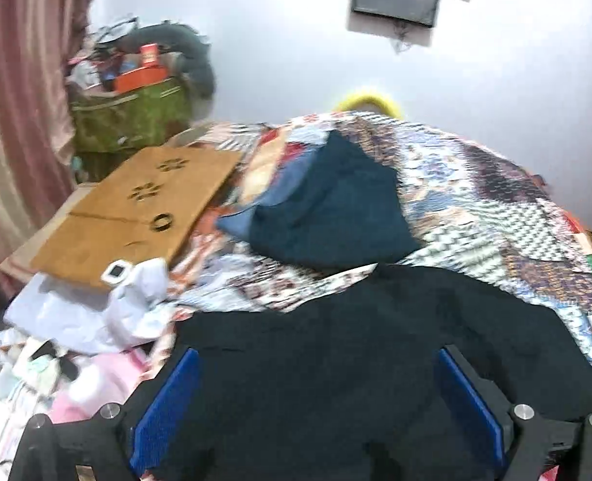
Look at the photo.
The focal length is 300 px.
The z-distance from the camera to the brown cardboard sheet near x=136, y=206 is 56.0 centimeters.
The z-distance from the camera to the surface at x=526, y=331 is 22.8 centimeters.
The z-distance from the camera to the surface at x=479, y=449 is 5.7 centimeters.
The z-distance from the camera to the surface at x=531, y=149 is 131.1 centimeters.
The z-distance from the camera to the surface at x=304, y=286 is 38.2 centimeters.
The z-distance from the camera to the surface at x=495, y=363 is 19.6 centimeters.
